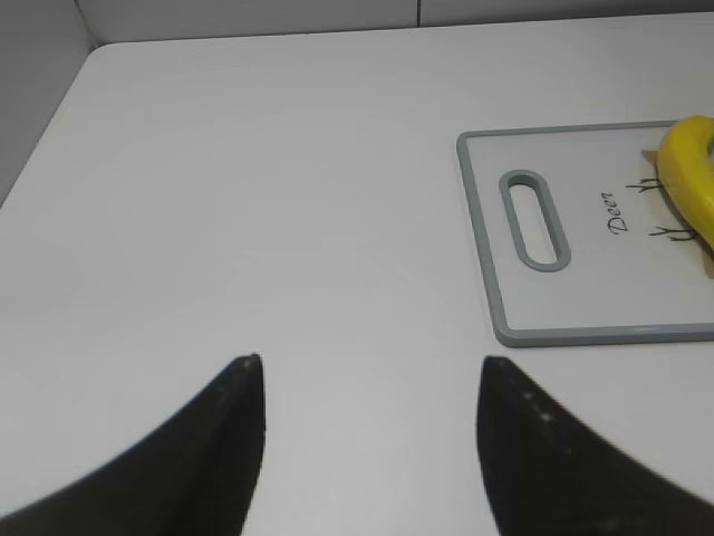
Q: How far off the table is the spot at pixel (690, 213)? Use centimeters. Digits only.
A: 2.0
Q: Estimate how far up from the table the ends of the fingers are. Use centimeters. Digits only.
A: 22.6
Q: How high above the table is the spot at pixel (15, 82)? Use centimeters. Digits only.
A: 5.5
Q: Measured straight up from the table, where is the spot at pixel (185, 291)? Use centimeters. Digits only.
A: 0.0
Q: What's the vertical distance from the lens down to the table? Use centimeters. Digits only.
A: 33.9
